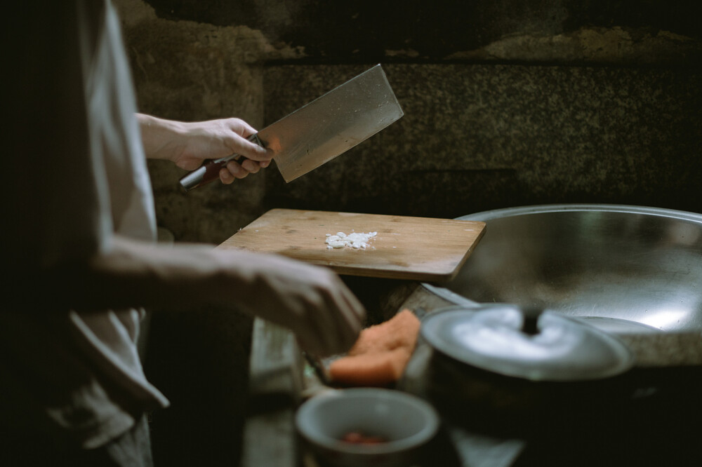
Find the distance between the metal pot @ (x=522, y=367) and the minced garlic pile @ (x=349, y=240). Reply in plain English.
Roughly 0.502 m.
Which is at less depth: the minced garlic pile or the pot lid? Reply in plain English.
It's the pot lid.
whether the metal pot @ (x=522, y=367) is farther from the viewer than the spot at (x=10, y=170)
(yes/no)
Yes.
